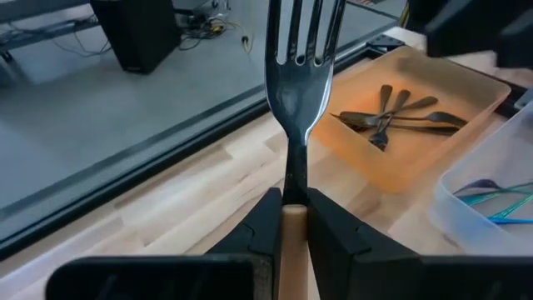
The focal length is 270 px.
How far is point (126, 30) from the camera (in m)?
1.978
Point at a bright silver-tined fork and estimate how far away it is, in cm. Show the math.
Position in the image: (298, 79)
Edges: (267, 96), (327, 103)
Size in the image = sqrt((327 - 267)**2 + (103 - 96)**2) = 60 px
Actual size ~ 2.3 cm
Depth = focal length * actual size / size in the image = 270 * 2.3 / 60 = 10.3 cm
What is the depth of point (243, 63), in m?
2.310
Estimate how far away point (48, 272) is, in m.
0.310
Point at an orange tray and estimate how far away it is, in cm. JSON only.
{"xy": [470, 94], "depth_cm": 44.2}
